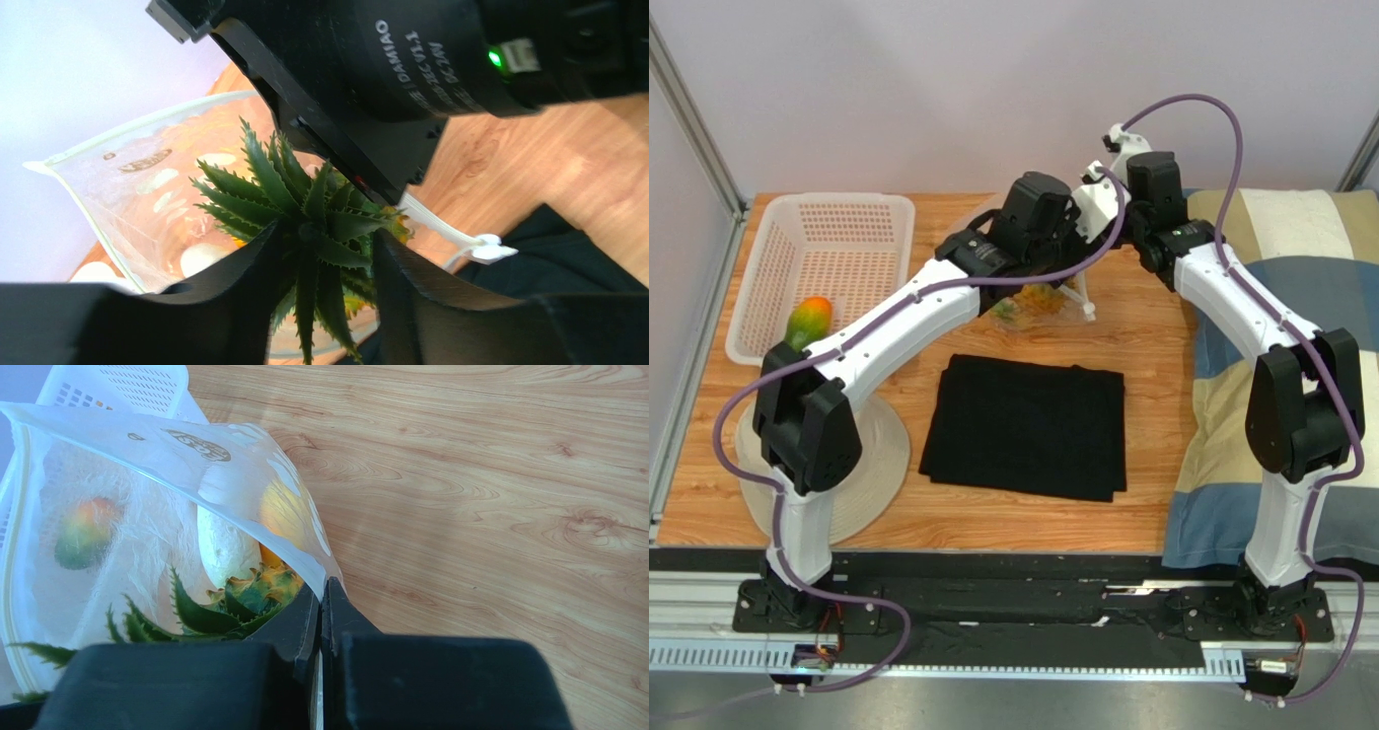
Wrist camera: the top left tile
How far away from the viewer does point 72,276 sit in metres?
0.544

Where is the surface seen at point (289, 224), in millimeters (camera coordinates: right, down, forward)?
(-15, 18, 136)

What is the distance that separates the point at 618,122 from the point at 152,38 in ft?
1.579

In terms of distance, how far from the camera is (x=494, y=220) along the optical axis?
323 mm

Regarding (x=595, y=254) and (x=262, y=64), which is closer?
(x=262, y=64)

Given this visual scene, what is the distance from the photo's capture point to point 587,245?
27.5 cm

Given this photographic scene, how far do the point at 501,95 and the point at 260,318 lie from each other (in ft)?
0.291

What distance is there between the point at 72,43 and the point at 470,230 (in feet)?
1.426

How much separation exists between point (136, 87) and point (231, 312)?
0.413 m

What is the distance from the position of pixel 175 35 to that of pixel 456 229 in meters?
0.322

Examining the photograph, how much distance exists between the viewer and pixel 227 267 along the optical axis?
9.2cm

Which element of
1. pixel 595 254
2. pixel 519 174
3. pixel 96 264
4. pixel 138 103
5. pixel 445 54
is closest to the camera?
pixel 445 54

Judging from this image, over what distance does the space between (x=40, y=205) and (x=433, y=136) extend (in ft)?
1.650

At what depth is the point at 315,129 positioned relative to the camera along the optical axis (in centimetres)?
9.2

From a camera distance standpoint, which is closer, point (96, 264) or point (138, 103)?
point (96, 264)

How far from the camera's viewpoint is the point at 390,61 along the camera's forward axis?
0.229 feet

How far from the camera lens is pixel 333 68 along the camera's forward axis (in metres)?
0.081

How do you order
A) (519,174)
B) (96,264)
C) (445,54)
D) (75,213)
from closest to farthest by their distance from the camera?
(445,54) < (519,174) < (96,264) < (75,213)

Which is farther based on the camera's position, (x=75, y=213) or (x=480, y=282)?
(x=75, y=213)

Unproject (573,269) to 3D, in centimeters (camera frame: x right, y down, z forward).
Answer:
(21.3, 7.5, 27.7)

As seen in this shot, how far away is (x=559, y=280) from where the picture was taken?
280mm

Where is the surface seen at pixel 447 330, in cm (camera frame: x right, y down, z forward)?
(2.1, 2.5, 5.5)

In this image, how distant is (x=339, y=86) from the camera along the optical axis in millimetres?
83
